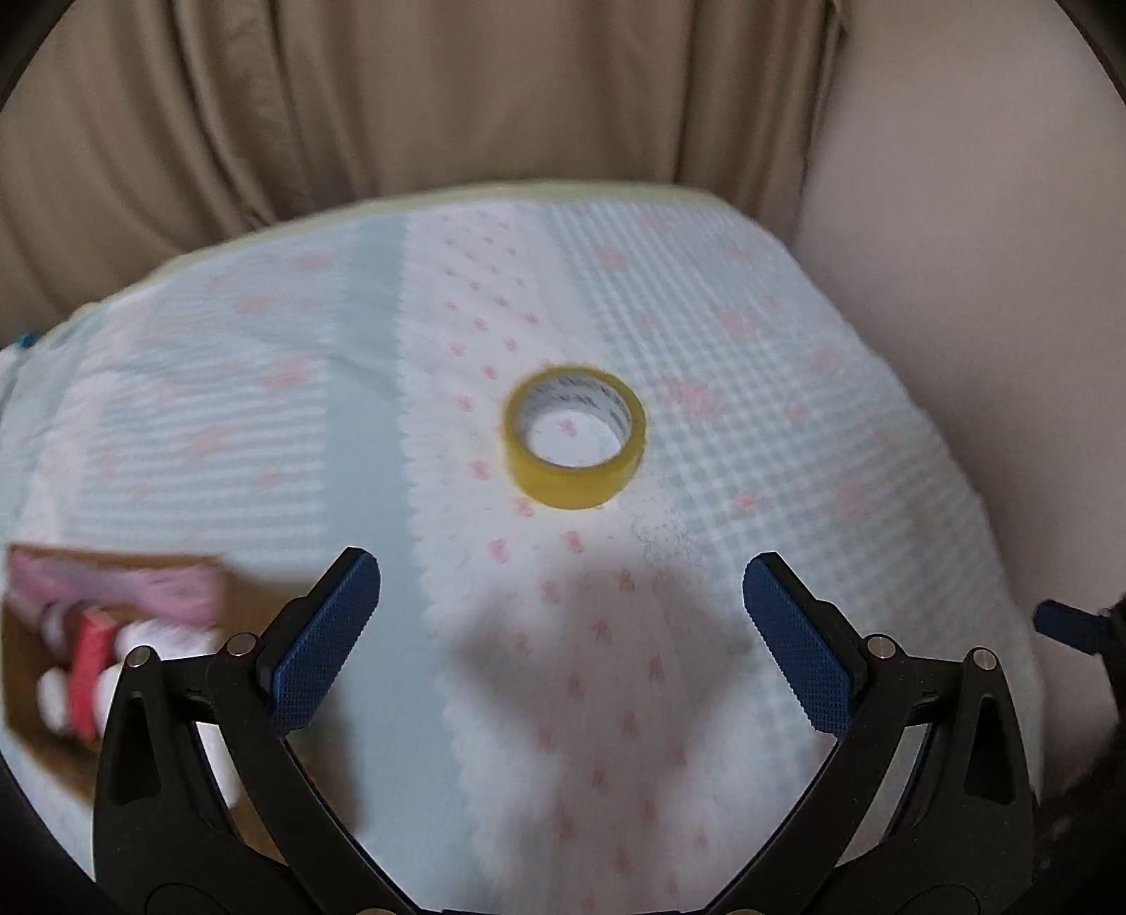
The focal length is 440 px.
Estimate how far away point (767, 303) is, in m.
0.43
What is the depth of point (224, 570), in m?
0.25
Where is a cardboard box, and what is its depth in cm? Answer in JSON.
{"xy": [248, 604], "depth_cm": 23.1}
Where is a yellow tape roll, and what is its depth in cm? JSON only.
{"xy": [584, 388], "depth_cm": 33.1}
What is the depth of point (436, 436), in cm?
32.8
